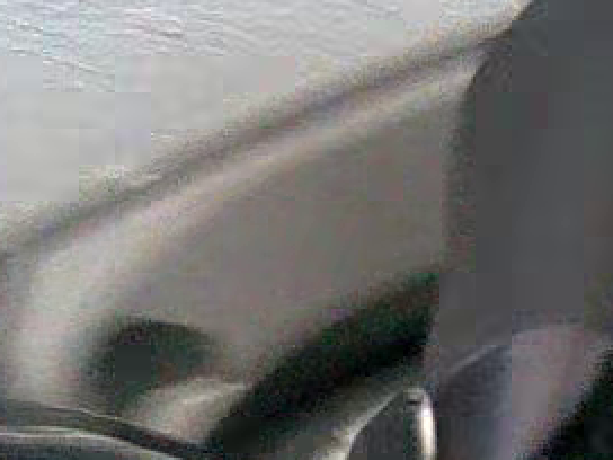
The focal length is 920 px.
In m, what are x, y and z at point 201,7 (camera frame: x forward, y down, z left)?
(0.393, -0.092, 0.043)

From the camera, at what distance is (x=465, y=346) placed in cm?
9.7

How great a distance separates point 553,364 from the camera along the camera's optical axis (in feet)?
0.280

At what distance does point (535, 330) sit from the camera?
89 mm

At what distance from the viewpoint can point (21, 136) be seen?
1.312ft

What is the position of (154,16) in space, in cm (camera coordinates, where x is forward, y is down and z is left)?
(39.1, -8.7, 6.2)

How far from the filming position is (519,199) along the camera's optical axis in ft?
0.349

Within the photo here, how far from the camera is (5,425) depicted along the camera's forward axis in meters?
0.167

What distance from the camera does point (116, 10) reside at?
0.387m

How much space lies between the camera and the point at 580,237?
0.315 feet

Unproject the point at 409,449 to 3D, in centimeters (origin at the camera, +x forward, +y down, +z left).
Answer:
(8.8, 2.2, -1.0)

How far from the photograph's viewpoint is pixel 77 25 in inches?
15.24
